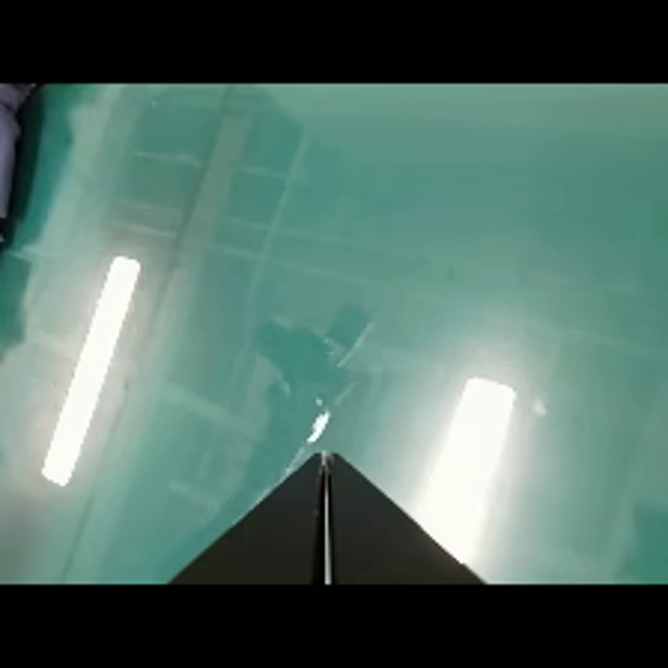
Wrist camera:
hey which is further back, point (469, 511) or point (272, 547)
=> Point (469, 511).
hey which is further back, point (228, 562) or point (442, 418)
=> Point (442, 418).
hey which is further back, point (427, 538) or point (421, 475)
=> Point (421, 475).
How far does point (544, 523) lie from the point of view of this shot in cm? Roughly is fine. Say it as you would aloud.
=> Thirty-seven centimetres.
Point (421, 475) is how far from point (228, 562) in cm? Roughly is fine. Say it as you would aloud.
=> Thirty-two centimetres.
